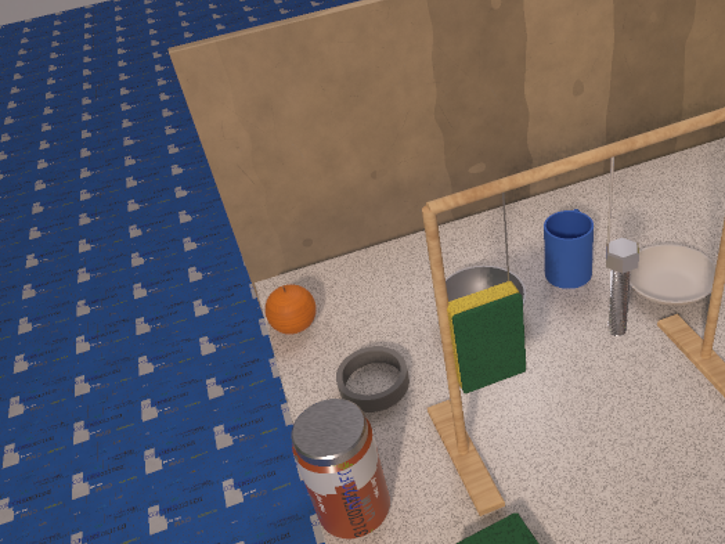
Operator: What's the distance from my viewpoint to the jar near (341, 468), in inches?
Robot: 28.7 in
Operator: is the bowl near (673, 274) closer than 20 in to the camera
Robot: No
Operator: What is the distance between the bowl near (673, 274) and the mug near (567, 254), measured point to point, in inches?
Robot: 6.3 in
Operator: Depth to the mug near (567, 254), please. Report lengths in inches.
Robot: 39.6 in
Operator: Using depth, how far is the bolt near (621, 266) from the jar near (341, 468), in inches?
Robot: 13.3 in
